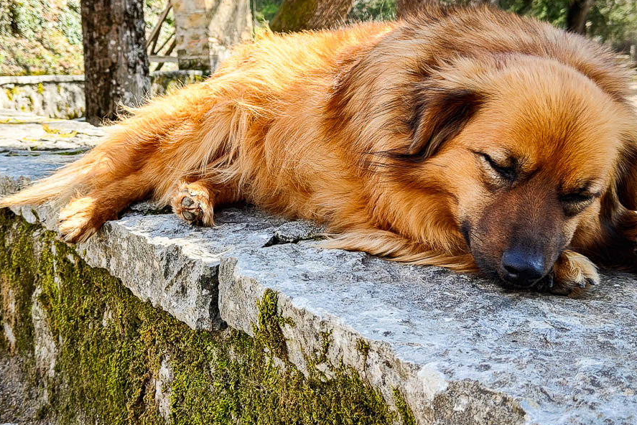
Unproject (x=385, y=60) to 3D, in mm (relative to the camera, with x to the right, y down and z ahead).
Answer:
(259, -601, 2505)

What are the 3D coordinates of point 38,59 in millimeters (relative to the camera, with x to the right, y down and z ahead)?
(-8235, -4489, 17486)

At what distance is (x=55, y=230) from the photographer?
2.74 m

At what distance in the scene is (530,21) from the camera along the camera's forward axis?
268 centimetres

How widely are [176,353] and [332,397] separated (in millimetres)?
811

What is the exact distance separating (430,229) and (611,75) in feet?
3.02

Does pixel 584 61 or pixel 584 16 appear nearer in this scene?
pixel 584 61

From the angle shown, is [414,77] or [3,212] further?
[3,212]

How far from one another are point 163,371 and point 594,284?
4.81 ft

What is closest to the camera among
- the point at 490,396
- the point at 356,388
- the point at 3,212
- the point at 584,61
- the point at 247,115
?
the point at 490,396

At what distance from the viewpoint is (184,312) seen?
2034 mm

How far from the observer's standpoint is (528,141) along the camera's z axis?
6.66 ft

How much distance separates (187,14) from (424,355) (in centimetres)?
1310

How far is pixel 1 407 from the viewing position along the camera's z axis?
319 cm

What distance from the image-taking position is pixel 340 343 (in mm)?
1543

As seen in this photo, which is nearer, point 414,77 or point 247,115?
point 414,77

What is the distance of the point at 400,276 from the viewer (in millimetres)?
2005

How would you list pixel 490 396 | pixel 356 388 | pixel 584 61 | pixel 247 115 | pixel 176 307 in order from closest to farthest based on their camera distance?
pixel 490 396
pixel 356 388
pixel 176 307
pixel 584 61
pixel 247 115

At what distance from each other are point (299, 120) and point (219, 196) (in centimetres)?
52

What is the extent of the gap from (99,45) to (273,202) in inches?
149

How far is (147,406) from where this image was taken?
235 cm

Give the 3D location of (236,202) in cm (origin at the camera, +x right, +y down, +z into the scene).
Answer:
(-39, -5, 297)

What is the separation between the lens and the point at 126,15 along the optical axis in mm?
5709
